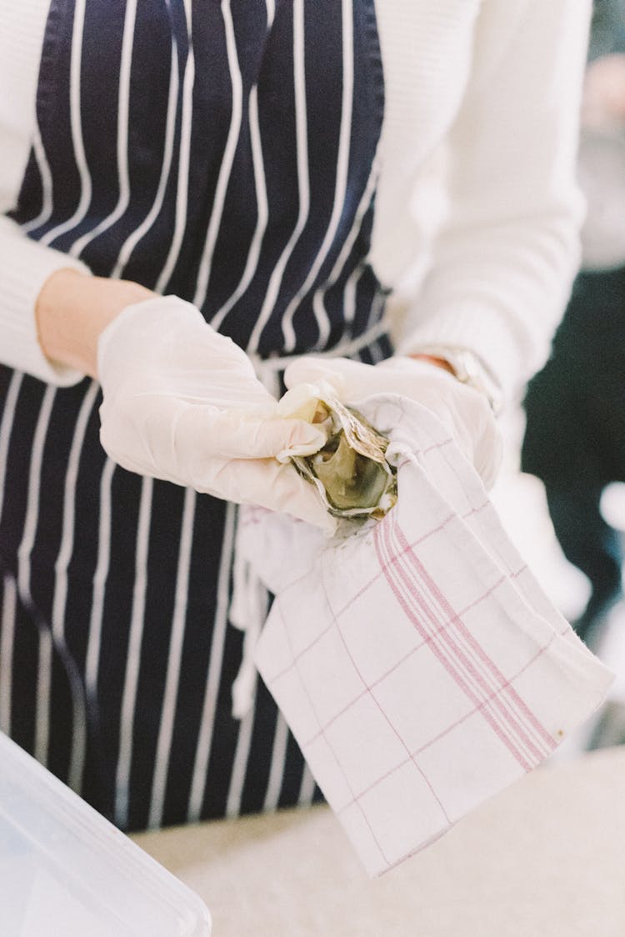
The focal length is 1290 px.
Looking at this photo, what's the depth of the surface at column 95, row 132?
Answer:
around 0.945 m
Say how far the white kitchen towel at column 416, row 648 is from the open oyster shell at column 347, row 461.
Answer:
around 0.123 m
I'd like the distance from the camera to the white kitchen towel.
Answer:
around 0.774 m
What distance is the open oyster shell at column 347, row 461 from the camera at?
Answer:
around 0.805 m
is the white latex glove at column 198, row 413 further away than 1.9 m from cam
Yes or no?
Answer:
no
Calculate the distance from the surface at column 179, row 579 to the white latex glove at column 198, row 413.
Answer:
around 0.222 m
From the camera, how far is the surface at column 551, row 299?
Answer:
around 1.137 m
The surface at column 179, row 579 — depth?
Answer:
around 1.014 m
